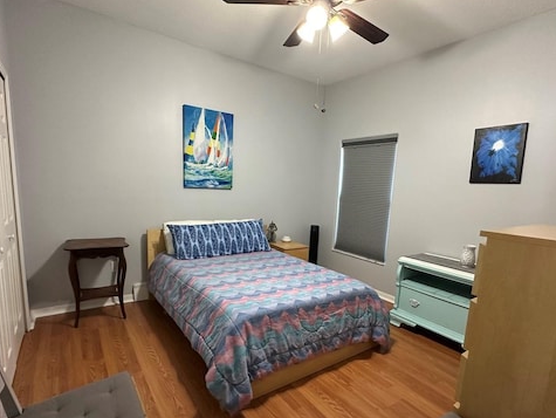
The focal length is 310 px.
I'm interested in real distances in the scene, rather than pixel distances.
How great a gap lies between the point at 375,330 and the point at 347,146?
8.20 ft

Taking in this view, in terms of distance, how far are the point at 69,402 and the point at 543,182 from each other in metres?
3.31

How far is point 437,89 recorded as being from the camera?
123 inches

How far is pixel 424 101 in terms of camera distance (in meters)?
3.22

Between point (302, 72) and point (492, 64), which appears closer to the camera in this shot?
point (492, 64)

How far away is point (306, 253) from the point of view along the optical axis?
12.7 ft

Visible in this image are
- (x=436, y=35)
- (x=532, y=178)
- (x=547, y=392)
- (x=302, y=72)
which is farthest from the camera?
(x=302, y=72)

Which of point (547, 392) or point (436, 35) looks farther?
point (436, 35)

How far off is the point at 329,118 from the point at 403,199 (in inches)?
64.4

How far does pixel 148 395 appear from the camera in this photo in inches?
73.6

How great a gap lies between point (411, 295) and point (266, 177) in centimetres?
224

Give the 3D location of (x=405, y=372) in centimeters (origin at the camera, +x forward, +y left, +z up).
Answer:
(218, -96, -124)

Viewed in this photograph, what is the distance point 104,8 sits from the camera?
285 cm

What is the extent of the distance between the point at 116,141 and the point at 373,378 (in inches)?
122

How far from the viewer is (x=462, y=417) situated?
1.11 metres

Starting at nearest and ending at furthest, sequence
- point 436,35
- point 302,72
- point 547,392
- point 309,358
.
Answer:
1. point 547,392
2. point 309,358
3. point 436,35
4. point 302,72

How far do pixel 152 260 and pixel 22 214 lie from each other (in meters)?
1.14

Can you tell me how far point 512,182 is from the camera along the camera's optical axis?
255 cm

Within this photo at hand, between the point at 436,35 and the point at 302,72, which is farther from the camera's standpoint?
the point at 302,72

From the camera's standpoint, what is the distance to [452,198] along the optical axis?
2.97 metres

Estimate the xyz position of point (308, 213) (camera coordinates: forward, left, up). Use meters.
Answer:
(4.51, -0.46, -0.09)

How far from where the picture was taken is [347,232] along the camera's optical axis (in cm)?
411

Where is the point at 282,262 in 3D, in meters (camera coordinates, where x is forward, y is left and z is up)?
(3.04, -0.05, -0.55)
